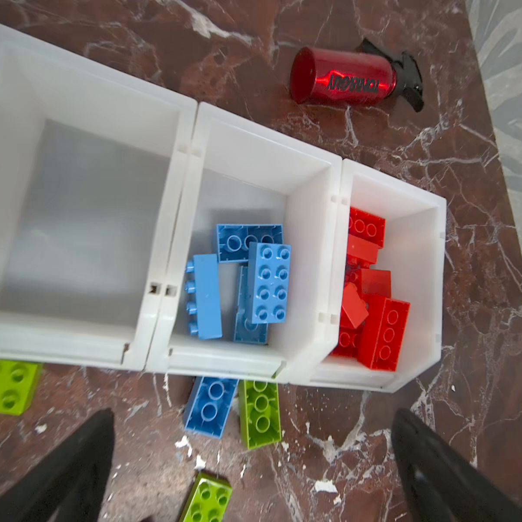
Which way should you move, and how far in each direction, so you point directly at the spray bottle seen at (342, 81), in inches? 3.8 in to the right / 4.1 in up.
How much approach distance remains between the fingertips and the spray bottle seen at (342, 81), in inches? ~11.0 in.
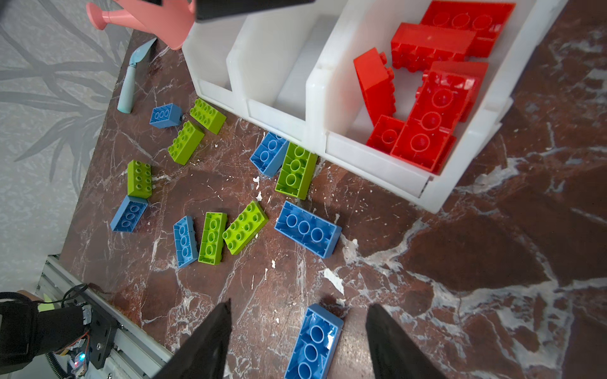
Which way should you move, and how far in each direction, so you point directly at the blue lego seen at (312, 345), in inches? 0.7 in to the right / 4.5 in down.
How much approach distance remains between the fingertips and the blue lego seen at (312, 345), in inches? ~2.0 in.
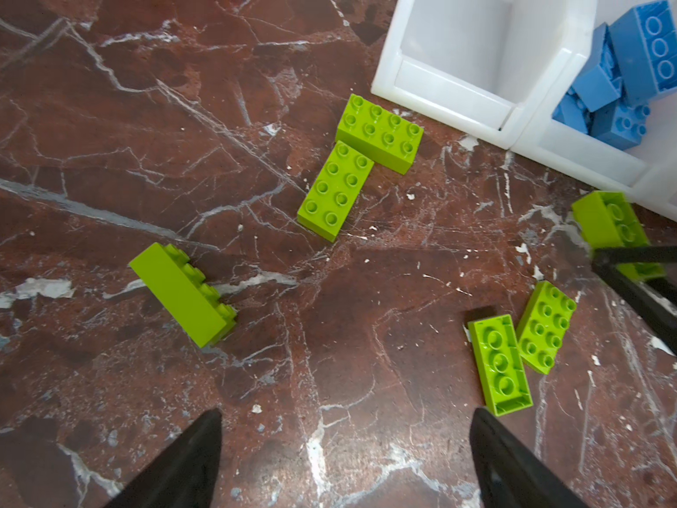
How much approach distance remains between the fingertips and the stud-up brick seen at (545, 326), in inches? ~4.9 in.
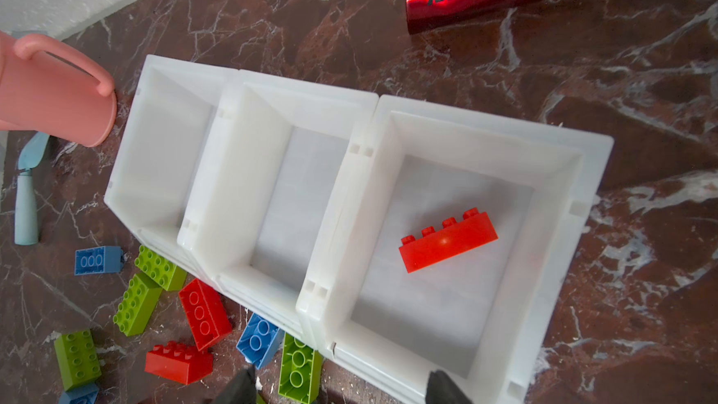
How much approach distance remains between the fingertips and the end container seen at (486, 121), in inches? ~3.8 in.
